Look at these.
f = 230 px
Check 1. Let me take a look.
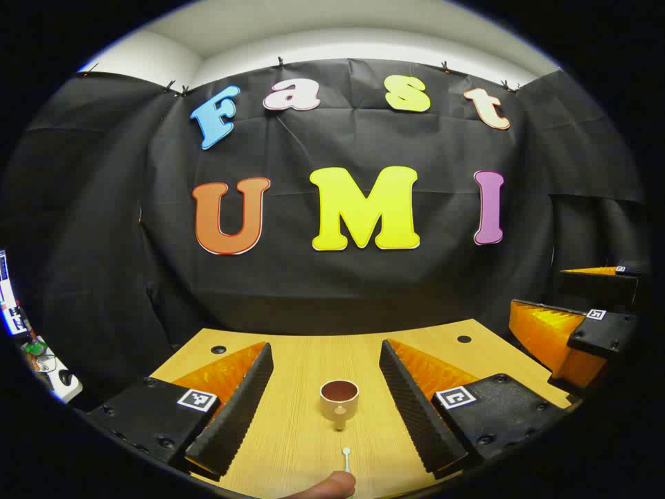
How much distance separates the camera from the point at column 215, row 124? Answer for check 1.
59.6 cm.
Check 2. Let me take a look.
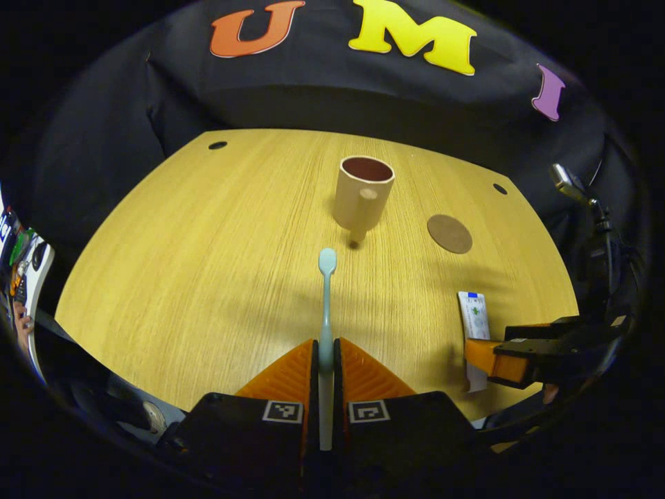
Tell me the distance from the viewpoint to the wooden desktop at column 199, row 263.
26.0 cm.
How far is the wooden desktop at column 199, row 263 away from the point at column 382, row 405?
28.1 cm.
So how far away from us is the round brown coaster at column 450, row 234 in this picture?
34.6 cm.
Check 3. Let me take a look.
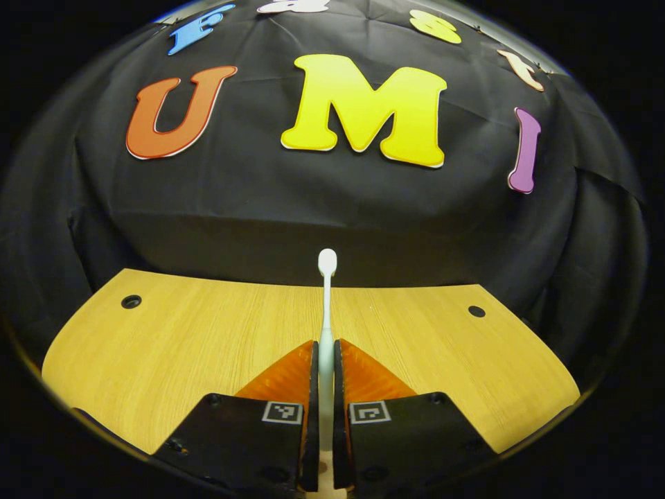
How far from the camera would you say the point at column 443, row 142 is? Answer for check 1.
62.5 cm.
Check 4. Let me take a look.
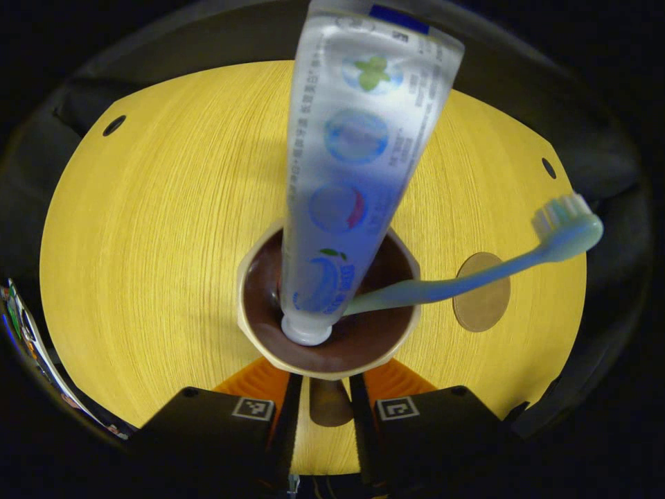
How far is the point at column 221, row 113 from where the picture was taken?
22.2 cm.
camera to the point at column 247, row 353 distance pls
18.4 cm.
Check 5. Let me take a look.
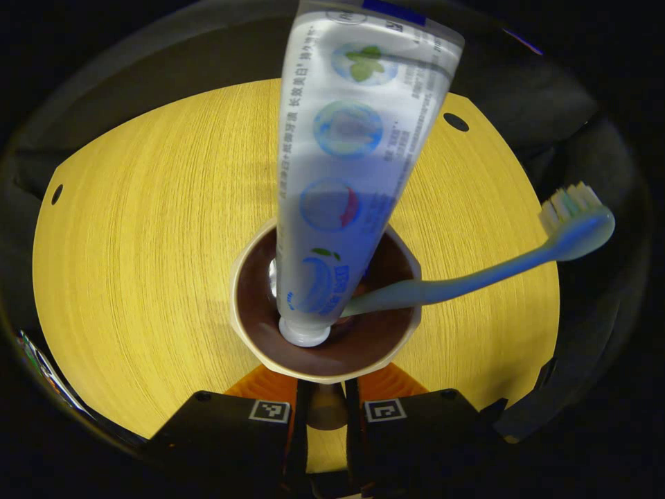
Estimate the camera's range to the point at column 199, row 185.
21.3 cm.
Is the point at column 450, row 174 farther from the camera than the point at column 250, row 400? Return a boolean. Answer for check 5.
True
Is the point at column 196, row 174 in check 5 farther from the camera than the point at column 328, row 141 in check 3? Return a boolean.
False
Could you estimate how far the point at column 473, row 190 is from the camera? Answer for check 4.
25.3 cm.
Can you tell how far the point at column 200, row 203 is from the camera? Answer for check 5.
21.0 cm.
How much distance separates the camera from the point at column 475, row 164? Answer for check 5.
27.3 cm.
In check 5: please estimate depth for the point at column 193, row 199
21.0 cm.
